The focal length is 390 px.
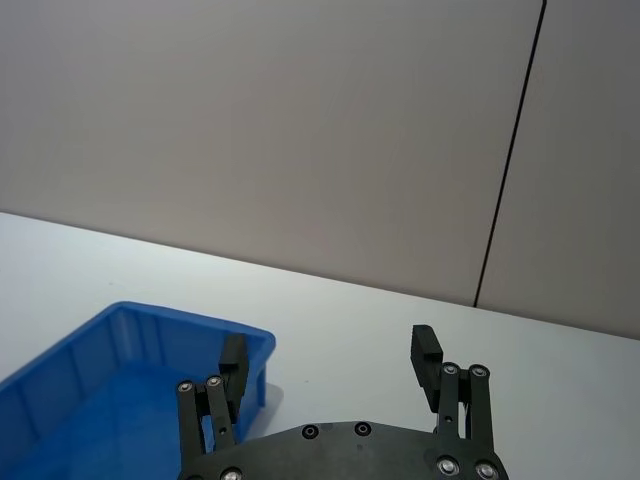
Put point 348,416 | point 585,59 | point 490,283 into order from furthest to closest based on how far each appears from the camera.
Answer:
point 490,283
point 585,59
point 348,416

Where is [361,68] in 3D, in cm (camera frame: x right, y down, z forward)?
(5.4, -23.3, 53.0)

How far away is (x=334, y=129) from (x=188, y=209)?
0.967 ft

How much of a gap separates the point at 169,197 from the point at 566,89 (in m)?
0.609

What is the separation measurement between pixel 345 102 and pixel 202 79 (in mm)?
229

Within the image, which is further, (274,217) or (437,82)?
(274,217)

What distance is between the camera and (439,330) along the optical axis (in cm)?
49.7

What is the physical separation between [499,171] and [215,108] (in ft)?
1.395

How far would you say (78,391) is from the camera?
0.352m

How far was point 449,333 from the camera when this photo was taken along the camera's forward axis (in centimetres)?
49.3

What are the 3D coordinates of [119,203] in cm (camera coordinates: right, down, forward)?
(-37.4, -6.8, 72.2)

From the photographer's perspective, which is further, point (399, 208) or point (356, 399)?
point (399, 208)

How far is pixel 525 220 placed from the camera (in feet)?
1.717

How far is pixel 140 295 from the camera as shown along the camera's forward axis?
0.548 meters

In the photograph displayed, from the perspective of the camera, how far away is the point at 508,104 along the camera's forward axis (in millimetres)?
489

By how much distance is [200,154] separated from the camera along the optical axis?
2.094ft

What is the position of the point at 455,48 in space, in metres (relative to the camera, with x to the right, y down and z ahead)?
(0.168, -0.241, 0.490)

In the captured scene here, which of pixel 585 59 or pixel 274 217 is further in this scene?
pixel 274 217

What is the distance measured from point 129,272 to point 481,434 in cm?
60.2

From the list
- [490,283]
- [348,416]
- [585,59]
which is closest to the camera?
[348,416]

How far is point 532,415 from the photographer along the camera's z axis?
0.377m

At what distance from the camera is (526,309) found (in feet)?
1.848

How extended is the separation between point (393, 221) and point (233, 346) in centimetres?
45.6
